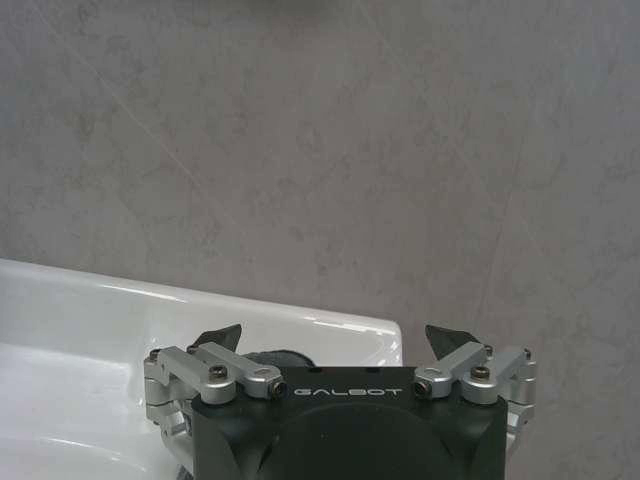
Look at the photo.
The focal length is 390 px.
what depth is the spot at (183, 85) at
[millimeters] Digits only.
326
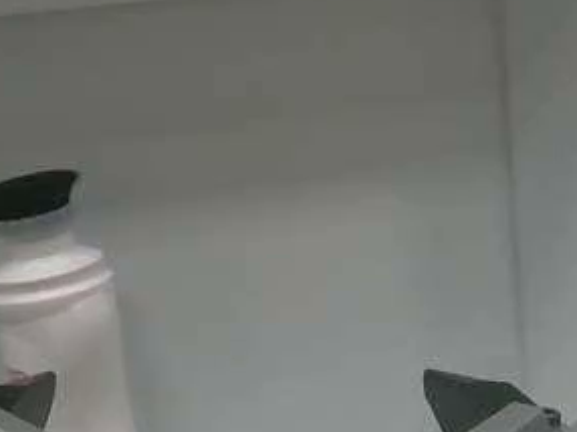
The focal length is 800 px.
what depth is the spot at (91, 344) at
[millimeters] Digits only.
248
